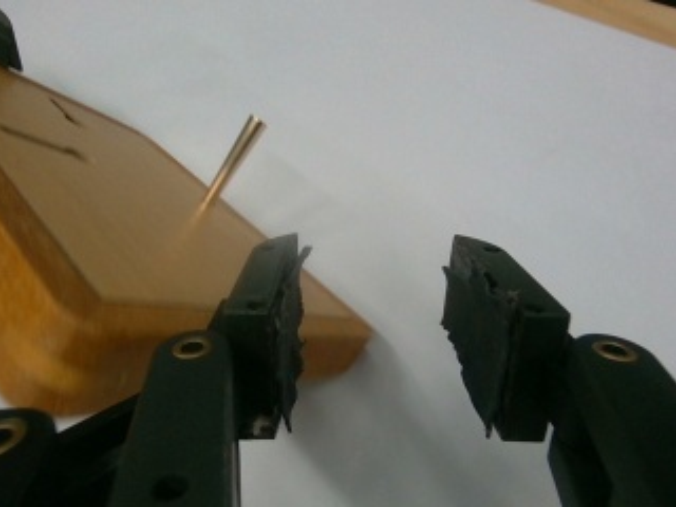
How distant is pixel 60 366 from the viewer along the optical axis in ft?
0.266

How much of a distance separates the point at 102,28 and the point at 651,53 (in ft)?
1.225

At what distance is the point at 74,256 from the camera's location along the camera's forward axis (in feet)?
0.293

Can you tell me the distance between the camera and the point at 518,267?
0.088 metres

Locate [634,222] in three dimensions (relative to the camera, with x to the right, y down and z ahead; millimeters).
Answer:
(131, -14, 204)

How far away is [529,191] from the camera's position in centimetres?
21.9

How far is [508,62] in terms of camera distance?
0.282 m

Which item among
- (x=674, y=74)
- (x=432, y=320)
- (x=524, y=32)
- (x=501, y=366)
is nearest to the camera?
(x=501, y=366)

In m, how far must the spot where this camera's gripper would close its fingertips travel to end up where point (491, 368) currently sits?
0.040

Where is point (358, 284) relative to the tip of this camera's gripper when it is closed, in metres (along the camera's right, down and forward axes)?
(0.002, 0.006, 0.081)

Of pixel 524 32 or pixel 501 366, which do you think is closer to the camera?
pixel 501 366

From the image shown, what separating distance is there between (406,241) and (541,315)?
13.4cm

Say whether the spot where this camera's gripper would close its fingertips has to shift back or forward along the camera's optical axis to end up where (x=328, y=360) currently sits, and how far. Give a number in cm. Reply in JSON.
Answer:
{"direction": "forward", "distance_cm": 4.4}

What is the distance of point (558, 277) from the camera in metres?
0.190

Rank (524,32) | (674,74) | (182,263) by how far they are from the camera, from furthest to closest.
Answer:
1. (524,32)
2. (674,74)
3. (182,263)

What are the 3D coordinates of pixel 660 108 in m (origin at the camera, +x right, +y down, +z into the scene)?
(0.173, -0.078, 0.248)

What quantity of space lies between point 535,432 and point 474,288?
2.7 centimetres

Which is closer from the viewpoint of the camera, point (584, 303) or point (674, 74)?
point (584, 303)

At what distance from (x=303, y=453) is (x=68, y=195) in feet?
0.355

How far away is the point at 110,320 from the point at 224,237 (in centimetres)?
8.7

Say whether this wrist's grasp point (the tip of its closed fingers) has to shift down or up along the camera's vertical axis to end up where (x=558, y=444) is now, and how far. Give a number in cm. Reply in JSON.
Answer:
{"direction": "down", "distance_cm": 2.3}

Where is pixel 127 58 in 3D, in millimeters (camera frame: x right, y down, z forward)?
(-145, -135, 312)

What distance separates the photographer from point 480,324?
0.283ft

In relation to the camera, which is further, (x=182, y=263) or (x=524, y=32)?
(x=524, y=32)

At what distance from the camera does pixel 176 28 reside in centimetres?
33.2

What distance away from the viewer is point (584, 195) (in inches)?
8.48

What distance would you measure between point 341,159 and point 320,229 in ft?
0.156
